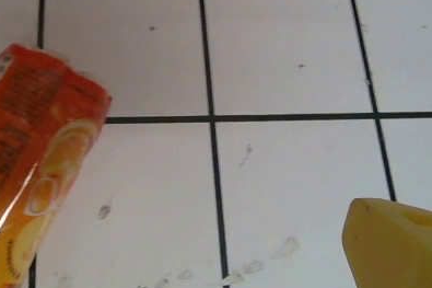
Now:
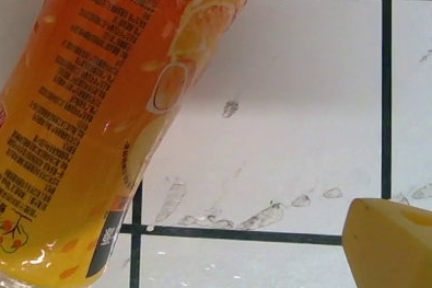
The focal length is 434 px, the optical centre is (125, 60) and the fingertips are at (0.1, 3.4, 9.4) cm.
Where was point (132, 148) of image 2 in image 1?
[15, 243]
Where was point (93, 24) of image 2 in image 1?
out of view
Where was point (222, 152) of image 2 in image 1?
[99, 248]
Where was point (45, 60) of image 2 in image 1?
out of view
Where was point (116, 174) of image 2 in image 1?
[3, 265]
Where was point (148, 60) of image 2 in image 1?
[24, 177]
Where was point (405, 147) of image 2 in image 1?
[234, 233]
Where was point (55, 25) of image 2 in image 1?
out of view
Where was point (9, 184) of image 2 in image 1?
out of view
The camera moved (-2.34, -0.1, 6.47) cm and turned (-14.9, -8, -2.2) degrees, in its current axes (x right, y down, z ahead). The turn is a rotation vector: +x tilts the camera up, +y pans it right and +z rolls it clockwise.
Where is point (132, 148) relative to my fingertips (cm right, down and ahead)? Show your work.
In image 1: (15, 243)
Lens distortion: small
Without the rotation = (15, 243) rotated by (14.9, 8, 2.2) degrees = (79, 115)
Parallax in x = 79 - 132 = -53 px
Pixels from centre = 79 - 125 = -46 px
Depth = (focal length * move right - pixels from centre * move ahead) / parallax = (434 * (-2.34) - (-46) * 6.47) / (-53) = (-1015.56 - (-297.62)) / (-53) = -717.94 / (-53) = 13.5 cm
Right of the camera = (x - centre x) * depth / focal length = (132 - 125) * 13.5 / 434 = 0.2 cm
Down from the camera = (y - centre y) * depth / focal length = (148 - 60) * 13.5 / 434 = 2.7 cm
From the fingertips = (right, down, depth) - fingertips = (0.2, 2.7, 13.5) - (0.1, 3.4, 9.4) = (0.1, -0.7, 4.1) cm
Between the fingers? no
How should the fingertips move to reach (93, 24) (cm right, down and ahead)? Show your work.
In image 1: out of view, so can't triangulate
Depth: about 12.4 cm
Right of the camera = (x - centre x) * depth / focal length = (93 - 125) * 12.4 / 434 = -0.9 cm
Down from the camera = (y - centre y) * depth / focal length = (24 - 60) * 12.4 / 434 = -1.0 cm
From the fingertips = (right, down, depth) - fingertips = (-0.9, -1.0, 12.4) - (0.1, 3.4, 9.4) = (-1.0, -4.4, 3.0) cm
Between the fingers? no
